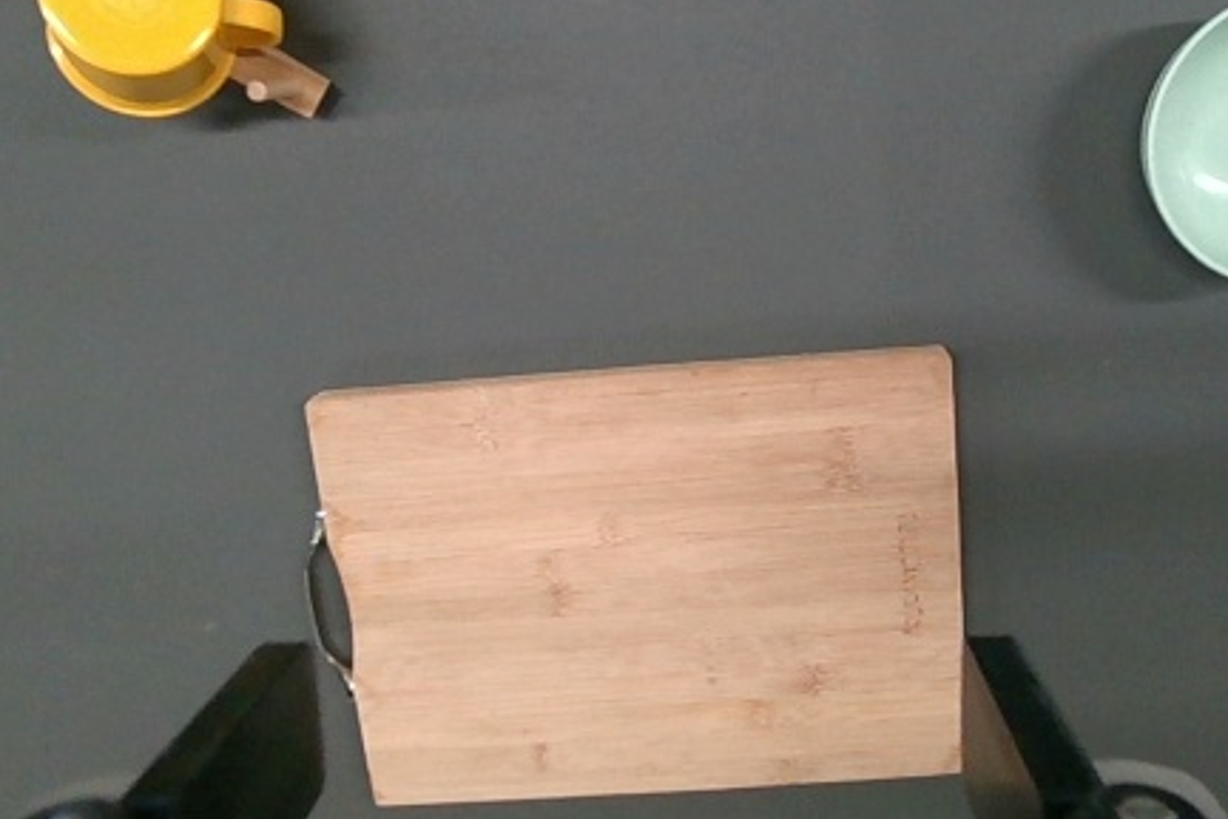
The breadth of the cutting board at (643, 578) is about 32.4 cm.
